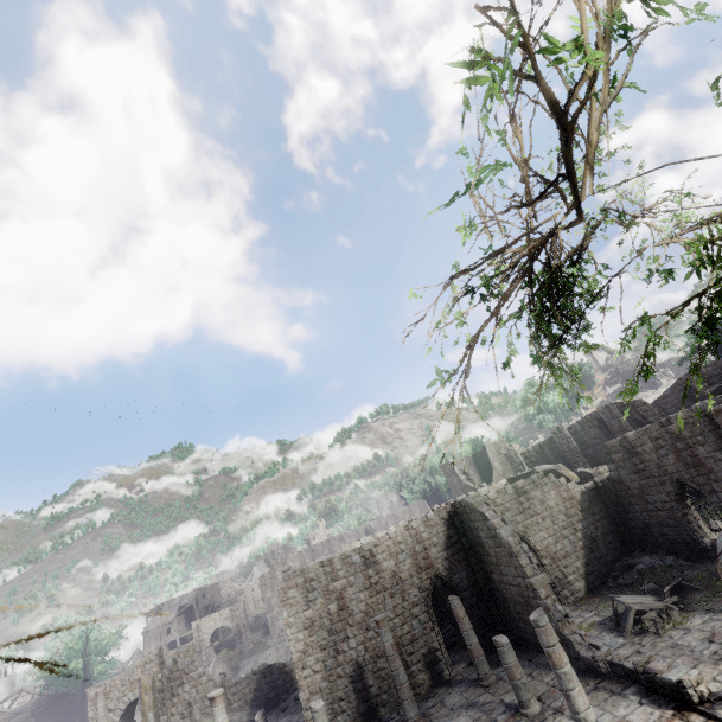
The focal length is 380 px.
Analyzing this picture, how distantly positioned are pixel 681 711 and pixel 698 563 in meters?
11.2

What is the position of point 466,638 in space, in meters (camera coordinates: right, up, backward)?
(4.64, -12.16, -16.78)

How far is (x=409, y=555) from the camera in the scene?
2072 cm

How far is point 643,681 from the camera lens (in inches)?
464

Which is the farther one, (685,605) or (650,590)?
(650,590)

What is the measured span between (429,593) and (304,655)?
6.80m

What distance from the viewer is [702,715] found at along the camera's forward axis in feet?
33.1

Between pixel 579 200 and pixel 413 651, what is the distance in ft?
74.4

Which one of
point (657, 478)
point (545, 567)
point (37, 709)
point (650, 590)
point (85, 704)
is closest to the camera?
point (650, 590)

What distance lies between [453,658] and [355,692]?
18.9 feet

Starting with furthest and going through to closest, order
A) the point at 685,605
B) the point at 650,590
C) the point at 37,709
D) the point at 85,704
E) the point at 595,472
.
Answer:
1. the point at 85,704
2. the point at 37,709
3. the point at 595,472
4. the point at 650,590
5. the point at 685,605

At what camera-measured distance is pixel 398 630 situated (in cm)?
1908

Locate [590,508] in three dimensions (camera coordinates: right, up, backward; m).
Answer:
(14.06, -8.97, -23.29)

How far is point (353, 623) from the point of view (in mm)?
18927

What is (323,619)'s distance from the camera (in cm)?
1878

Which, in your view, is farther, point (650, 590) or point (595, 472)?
point (595, 472)

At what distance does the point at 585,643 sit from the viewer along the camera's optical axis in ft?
47.8

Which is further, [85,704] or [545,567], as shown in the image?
[85,704]

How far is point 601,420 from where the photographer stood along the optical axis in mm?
31047

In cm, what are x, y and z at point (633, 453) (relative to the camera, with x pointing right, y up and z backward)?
(1499, -508, -2092)

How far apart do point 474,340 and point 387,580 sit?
2146 centimetres

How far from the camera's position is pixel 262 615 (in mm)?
71391

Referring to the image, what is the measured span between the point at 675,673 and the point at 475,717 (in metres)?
7.15
